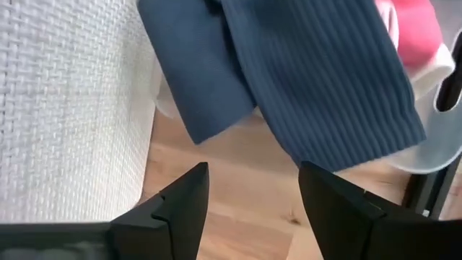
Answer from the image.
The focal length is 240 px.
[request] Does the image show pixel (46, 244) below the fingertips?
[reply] Yes.
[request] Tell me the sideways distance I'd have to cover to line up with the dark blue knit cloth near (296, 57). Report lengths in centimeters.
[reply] That's 1.9 cm to the right.
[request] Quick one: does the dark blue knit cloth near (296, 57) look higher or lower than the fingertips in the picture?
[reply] In the picture, the dark blue knit cloth near (296, 57) appears higher than the fingertips.
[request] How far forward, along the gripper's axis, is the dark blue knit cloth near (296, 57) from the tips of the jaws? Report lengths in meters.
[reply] Around 0.025 m to go.
